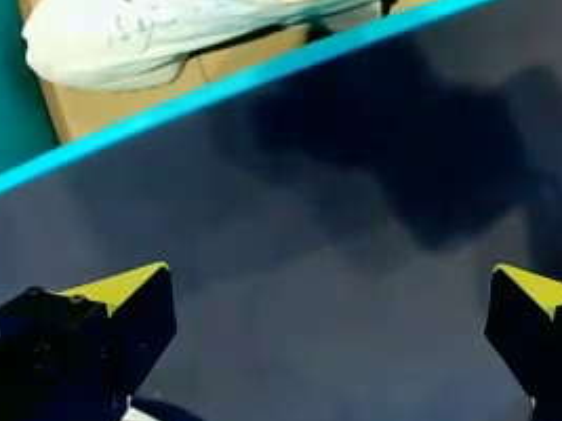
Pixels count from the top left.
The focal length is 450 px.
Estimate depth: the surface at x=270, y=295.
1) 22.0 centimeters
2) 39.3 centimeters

2

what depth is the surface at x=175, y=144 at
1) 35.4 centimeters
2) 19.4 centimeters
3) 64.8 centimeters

1

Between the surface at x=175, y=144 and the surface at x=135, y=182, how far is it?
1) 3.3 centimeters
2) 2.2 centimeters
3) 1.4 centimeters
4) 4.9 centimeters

4

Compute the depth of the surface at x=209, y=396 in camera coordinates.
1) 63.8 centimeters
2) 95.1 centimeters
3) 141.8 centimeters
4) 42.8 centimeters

4

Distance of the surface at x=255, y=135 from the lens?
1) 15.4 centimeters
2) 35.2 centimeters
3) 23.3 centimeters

2

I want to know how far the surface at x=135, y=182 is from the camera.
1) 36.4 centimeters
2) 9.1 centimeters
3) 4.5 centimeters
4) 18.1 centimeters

1

